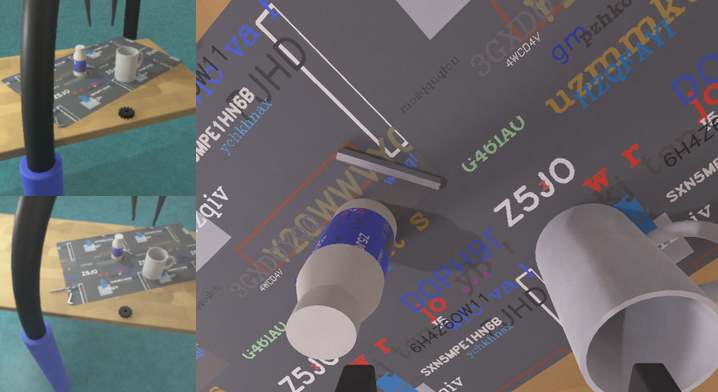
distance from the bottle at pixel x=342, y=279 to the mug at pixel x=617, y=275 (millimetres) ... 131
distance from the spot at pixel x=652, y=355 to the spot at pixel x=531, y=123 (millimetres) ... 150
distance from the spot at pixel x=531, y=39 to the spot at pixel x=345, y=336 (millimetres) ... 181
distance from the spot at pixel x=589, y=179 to the spot at pixel x=415, y=83 (millimetres) ... 127
camera depth of the bottle at pixel x=342, y=279 (millimetres) ... 175
the mug at pixel x=617, y=275 z distance from camera (millimetres) ... 183
the spot at pixel x=589, y=179 range from camera (millimetres) ... 247
